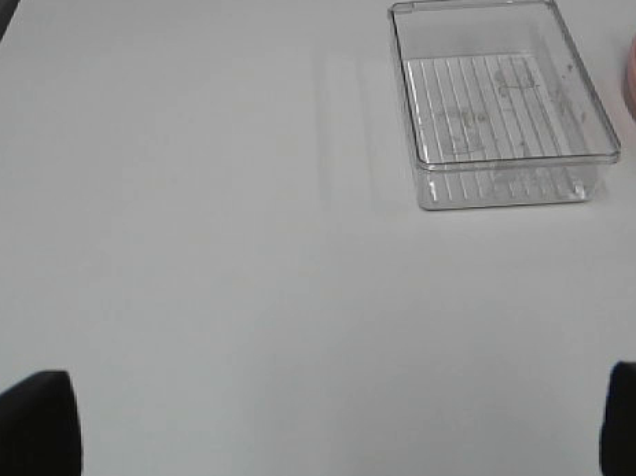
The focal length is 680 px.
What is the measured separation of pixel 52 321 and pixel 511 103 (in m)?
0.373

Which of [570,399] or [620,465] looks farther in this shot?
[570,399]

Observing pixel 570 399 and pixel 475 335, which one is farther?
pixel 475 335

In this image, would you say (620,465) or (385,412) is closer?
(620,465)

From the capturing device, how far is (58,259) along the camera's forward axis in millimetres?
452

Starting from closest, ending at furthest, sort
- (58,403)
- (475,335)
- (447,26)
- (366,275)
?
(58,403)
(475,335)
(366,275)
(447,26)

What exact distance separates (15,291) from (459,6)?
1.291 feet

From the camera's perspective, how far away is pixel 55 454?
0.367 ft

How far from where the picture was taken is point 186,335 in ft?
1.351

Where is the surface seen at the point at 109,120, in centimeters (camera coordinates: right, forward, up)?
(-16.4, 54.1, 9.3)

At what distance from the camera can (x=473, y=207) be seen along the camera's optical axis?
1.534ft

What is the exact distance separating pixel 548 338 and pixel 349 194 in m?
0.167

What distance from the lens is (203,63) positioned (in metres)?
0.584

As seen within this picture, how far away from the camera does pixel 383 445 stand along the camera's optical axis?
0.363m

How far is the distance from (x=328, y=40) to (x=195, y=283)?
0.906 feet

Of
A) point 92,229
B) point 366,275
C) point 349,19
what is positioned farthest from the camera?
point 349,19

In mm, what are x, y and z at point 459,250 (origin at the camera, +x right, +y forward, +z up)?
(94, 446, -8)

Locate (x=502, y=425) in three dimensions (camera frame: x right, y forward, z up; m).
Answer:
(0.100, 0.367, -0.102)

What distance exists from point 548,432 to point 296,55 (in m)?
0.374

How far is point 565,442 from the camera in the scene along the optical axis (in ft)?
1.179

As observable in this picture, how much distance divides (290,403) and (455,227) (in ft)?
0.550

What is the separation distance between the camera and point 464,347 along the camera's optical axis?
0.399 meters

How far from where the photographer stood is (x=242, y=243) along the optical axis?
457 millimetres
